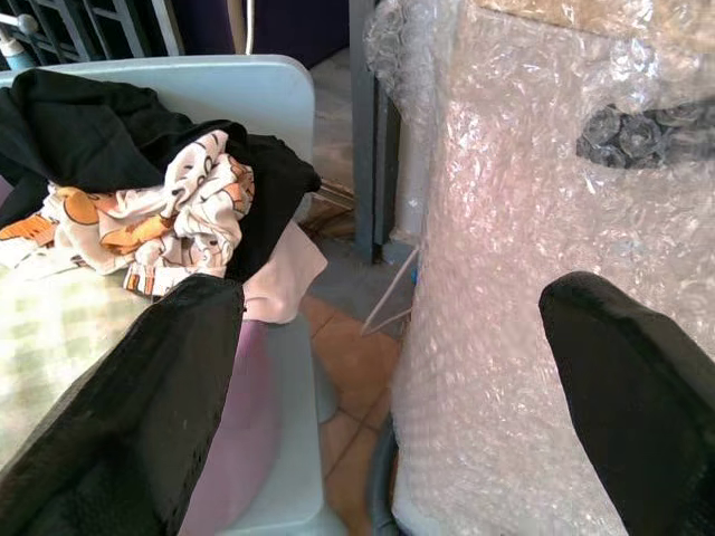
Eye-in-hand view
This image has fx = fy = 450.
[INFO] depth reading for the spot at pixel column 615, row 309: 3.1 inches
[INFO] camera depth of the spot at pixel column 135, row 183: 12.7 inches
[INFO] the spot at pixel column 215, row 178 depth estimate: 12.0 inches
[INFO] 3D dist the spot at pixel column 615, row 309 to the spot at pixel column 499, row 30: 4.1 inches
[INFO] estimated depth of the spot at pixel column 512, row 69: 5.7 inches
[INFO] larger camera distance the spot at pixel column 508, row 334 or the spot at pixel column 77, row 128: the spot at pixel column 77, row 128
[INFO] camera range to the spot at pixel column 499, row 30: 5.6 inches
